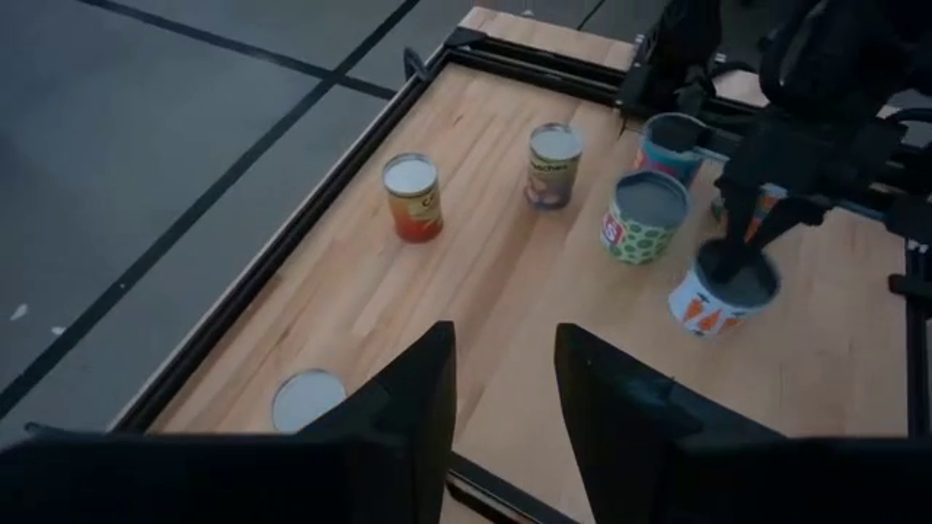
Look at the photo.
To open up space between the gripper and the green-labelled can at (x=644, y=217), which way should the gripper move sideways?
Answer: Left
Along the camera's axes, how far is it from the green-labelled can at (x=644, y=217) to the carrot-labelled can at (x=724, y=286) in each of left/right, up/down and forward/back?
Answer: 4.7 cm to the right, 5.6 cm down, 3.8 cm back
